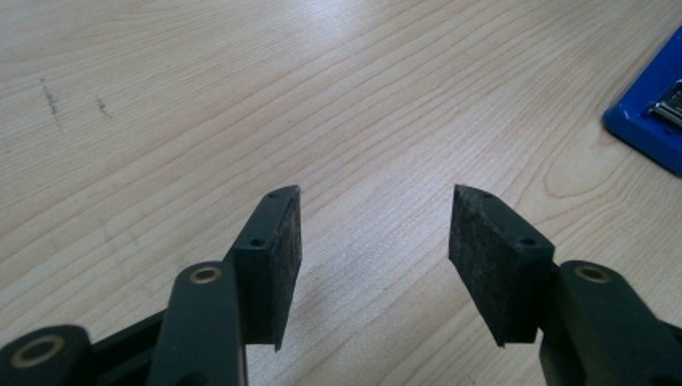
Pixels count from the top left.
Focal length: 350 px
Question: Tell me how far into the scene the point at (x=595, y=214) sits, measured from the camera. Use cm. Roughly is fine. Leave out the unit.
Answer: 15

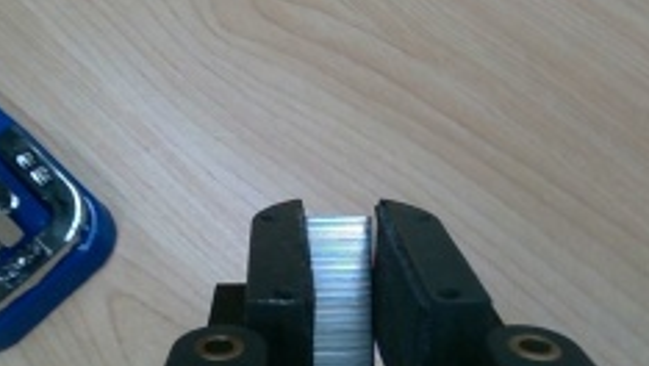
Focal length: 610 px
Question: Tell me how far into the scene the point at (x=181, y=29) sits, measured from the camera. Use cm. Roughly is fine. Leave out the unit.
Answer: 22

